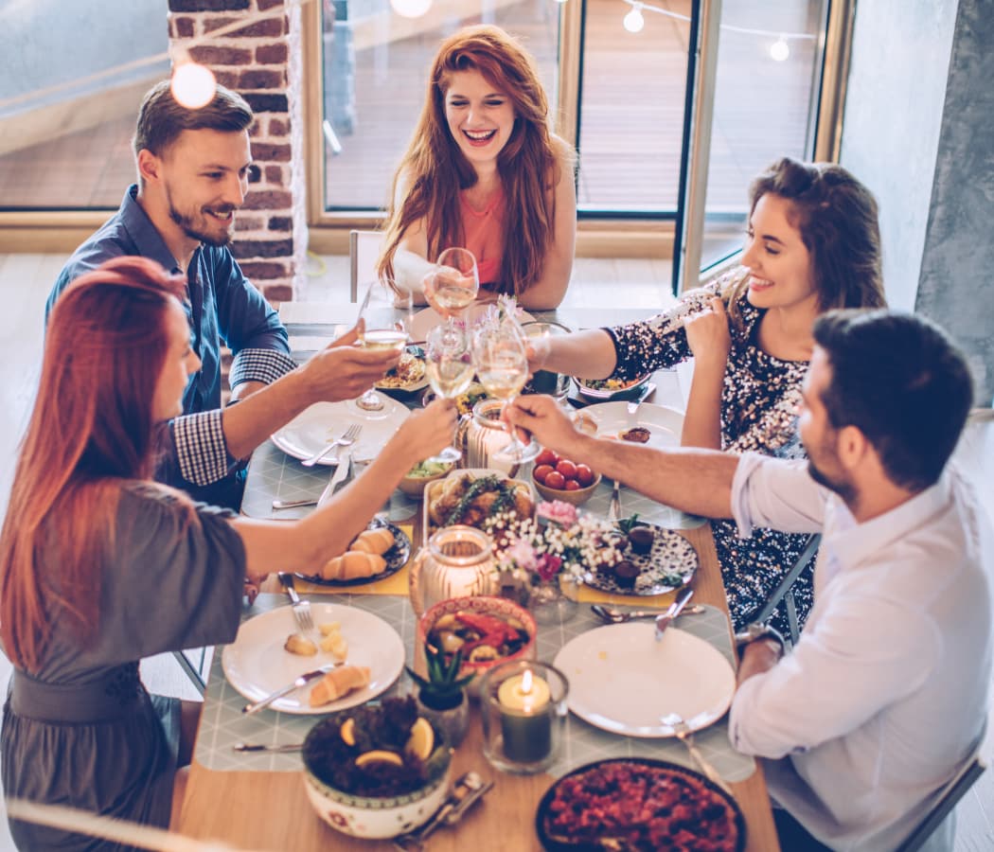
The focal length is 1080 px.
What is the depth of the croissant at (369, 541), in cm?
168.8
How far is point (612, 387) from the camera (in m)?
2.299
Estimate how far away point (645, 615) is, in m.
1.564
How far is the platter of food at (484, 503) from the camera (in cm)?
172.3
